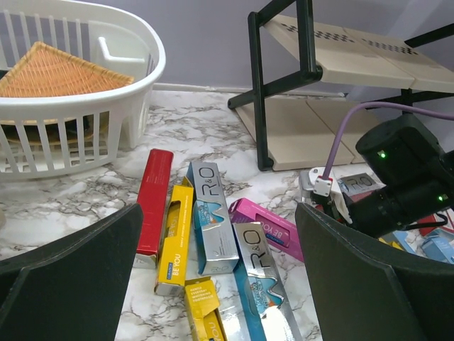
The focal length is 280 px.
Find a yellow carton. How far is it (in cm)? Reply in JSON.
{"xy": [171, 277], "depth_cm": 34.2}
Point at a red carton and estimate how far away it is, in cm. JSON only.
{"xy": [152, 198], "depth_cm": 40.1}
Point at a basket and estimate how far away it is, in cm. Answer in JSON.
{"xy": [69, 131], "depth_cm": 38.2}
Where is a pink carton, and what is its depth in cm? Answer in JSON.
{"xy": [281, 232], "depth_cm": 44.1}
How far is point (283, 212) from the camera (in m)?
0.518
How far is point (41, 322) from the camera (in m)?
0.071
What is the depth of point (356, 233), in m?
0.099
